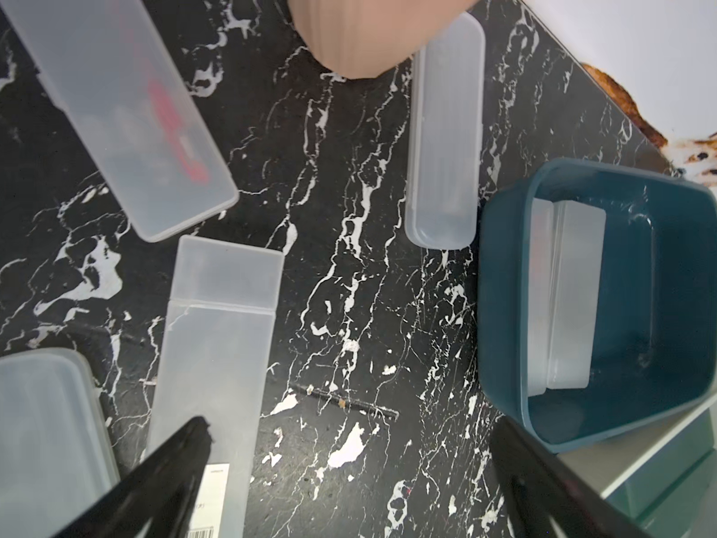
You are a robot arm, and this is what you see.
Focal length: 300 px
quick q: the spot at column 473, row 438 under 52 centimetres from the cam?
Yes
quick q: the spot at column 347, row 44 under 14 centimetres from the cam?
No
quick q: the spot at column 129, row 323 under 10 centimetres from the cam?
No
quick q: the spot at column 589, row 390 under 20 centimetres from the cam?
No
quick q: the spot at column 9, row 74 under 34 centimetres from the cam?
Yes
quick q: the spot at column 76, row 415 under 40 centimetres from the cam?
Yes
What distance separates the spot at column 256, row 117 from the camera?
23.2 centimetres
How far do you reckon the spot at column 473, row 438 is from the spot at column 76, row 415?
34.4 centimetres
